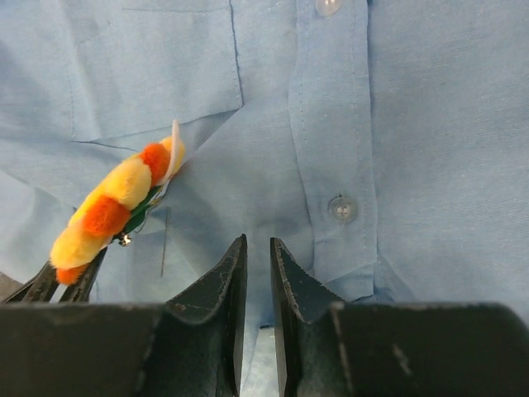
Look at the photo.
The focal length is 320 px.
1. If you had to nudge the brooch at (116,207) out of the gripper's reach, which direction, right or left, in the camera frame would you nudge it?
left
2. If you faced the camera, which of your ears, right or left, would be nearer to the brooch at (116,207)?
right
